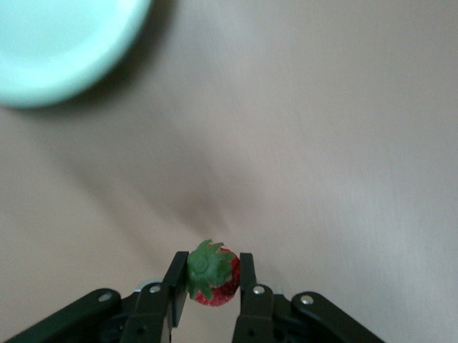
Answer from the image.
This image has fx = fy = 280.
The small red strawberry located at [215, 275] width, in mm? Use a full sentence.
For the small red strawberry located at [215, 275], the width is 27 mm.
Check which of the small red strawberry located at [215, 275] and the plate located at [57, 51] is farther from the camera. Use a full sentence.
Out of the small red strawberry located at [215, 275] and the plate located at [57, 51], the one further from the camera is the plate.
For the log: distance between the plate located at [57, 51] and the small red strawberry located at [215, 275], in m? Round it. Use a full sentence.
The estimated distance from the small red strawberry located at [215, 275] to the plate located at [57, 51] is 0.19 m.
